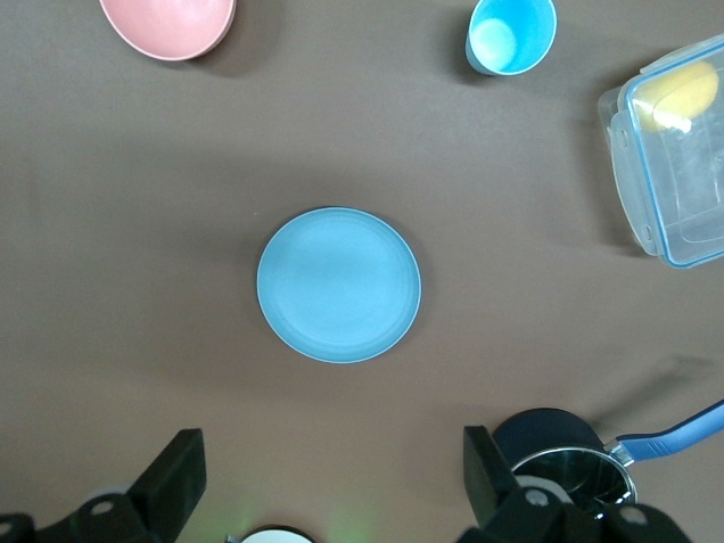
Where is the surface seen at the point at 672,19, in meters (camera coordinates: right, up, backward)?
(0.319, 0.259, -0.448)

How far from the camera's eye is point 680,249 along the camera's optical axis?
0.45 meters

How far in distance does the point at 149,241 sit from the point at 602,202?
0.55 metres

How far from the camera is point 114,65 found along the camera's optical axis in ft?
1.62

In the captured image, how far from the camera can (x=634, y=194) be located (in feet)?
1.45

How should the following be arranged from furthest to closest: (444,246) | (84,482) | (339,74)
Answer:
(84,482)
(444,246)
(339,74)

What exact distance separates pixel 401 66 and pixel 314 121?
0.11m

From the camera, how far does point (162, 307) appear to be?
1.900ft

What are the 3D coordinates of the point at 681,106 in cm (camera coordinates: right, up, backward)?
(30.6, 15.8, -41.6)

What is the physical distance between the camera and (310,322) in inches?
22.33

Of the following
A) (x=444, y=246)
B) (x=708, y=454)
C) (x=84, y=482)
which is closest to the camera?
(x=444, y=246)

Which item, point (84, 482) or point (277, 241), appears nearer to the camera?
point (277, 241)

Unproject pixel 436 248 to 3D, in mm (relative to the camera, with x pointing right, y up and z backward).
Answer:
(90, 28, -534)

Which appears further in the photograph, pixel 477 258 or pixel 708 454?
pixel 708 454

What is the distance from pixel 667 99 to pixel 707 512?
1.922 feet

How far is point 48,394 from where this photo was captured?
631mm

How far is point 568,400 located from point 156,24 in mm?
667

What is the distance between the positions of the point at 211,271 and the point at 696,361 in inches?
24.83

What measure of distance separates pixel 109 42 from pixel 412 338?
49.3 cm

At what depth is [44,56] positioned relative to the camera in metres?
0.50

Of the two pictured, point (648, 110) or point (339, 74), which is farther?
point (339, 74)

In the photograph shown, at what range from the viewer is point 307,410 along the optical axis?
612 millimetres

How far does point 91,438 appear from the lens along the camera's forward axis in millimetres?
649
